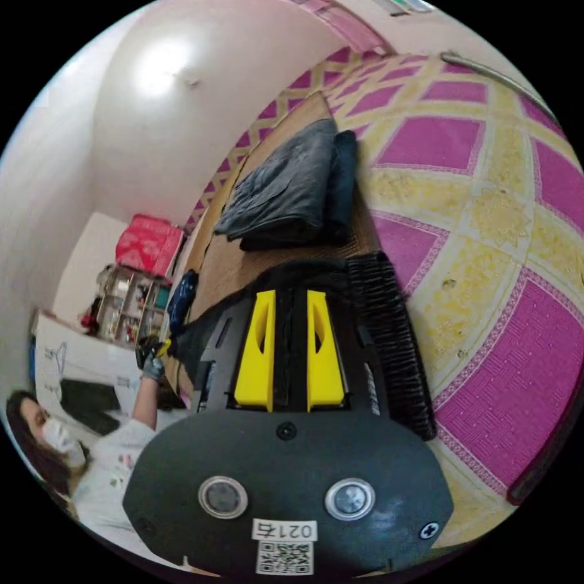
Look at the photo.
Prompt: What is the depth separation between the spot at pixel [421, 349] and the spot at pixel [136, 288], the farther of the two?
Response: Approximately 7.7 feet.

Prompt: What is the depth separation between the spot at pixel [410, 311] and the spot at pixel [178, 236], the farther of the two?
Response: Approximately 8.5 feet.

Prompt: What is the depth separation between the spot at pixel [387, 208] and the spot at pixel [149, 246], the farther of the two?
Response: Approximately 7.3 feet.

Prompt: What's the distance from my viewpoint to the spot at pixel [253, 154]?
Response: Approximately 4.5 feet.

Prompt: Distance of the spot at pixel [387, 208] relative to the spot at pixel [410, 311]?
Response: Approximately 0.5 feet.

Prompt: how far is the spot at pixel [149, 246] from the spot at pixel [178, 236] in real life
Response: Approximately 1.8 feet.

